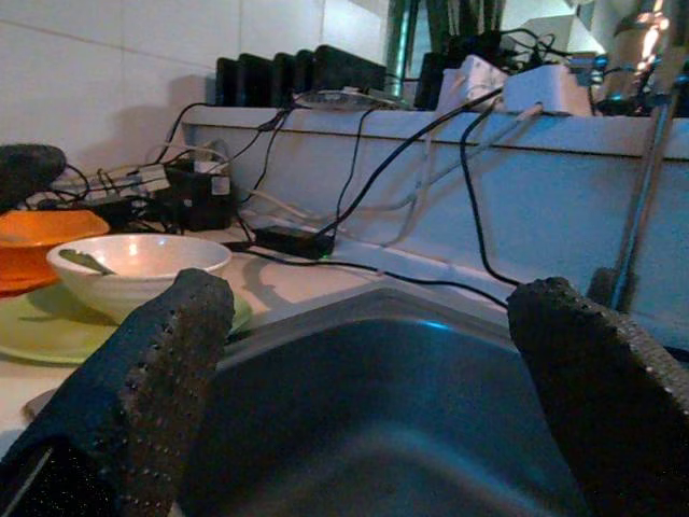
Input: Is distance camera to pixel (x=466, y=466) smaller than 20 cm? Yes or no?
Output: no
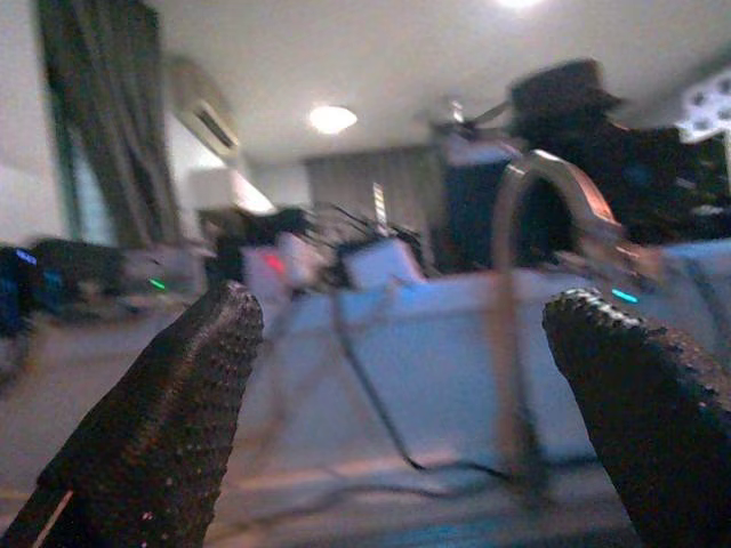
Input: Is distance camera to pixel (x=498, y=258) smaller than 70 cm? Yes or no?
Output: yes
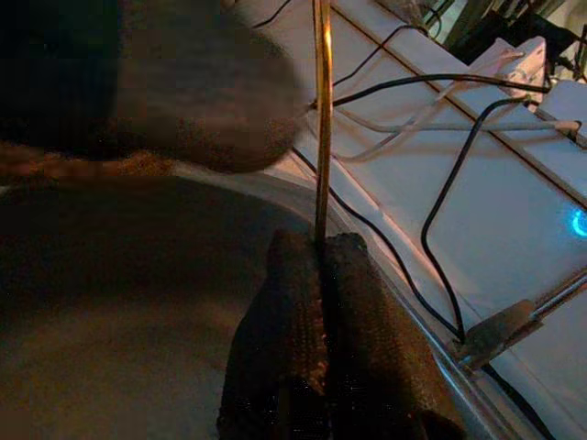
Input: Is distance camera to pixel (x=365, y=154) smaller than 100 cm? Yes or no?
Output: yes
